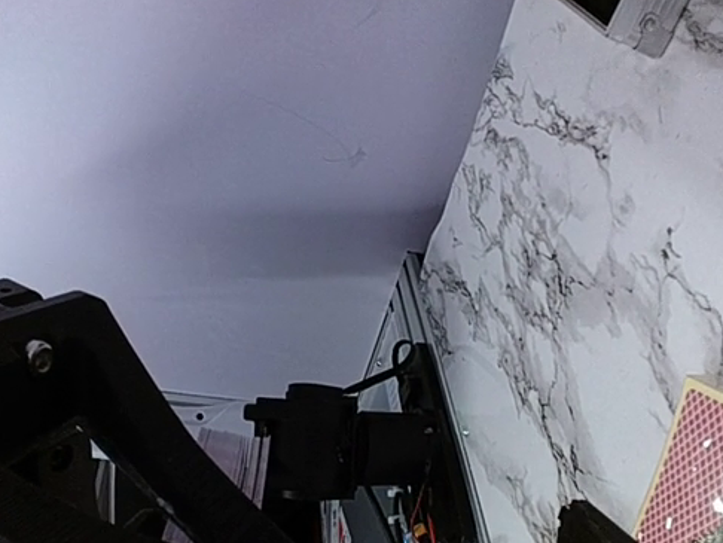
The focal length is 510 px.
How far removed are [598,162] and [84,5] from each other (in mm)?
412

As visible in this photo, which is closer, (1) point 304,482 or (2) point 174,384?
(1) point 304,482

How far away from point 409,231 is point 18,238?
1.454 ft

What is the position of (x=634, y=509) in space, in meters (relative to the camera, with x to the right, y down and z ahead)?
(0.119, 0.103, 0.184)

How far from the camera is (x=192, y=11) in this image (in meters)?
0.38

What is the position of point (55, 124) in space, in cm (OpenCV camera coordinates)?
(-29.1, -14.1, 41.6)

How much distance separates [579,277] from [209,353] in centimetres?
50.3

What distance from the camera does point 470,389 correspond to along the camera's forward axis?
1.207 feet

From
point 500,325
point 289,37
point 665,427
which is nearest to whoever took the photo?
point 665,427

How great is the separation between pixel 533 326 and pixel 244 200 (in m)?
0.32

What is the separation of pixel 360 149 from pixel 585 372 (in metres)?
0.31

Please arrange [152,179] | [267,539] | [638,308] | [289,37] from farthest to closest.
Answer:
[152,179] > [289,37] > [638,308] > [267,539]

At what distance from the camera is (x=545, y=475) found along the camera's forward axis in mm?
257

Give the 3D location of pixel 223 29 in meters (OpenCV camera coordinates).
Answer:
(-0.116, -0.205, 0.391)

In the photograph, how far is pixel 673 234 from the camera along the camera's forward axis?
0.624ft

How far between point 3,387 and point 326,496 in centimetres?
30.5

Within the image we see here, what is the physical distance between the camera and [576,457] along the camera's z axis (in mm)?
234

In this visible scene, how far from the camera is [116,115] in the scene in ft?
1.39

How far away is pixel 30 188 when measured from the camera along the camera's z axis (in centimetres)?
45.4

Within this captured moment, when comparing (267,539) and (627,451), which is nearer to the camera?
(267,539)

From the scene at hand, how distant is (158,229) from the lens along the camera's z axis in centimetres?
51.1

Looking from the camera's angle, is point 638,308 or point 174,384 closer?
point 638,308

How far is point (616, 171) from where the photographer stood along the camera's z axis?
233mm
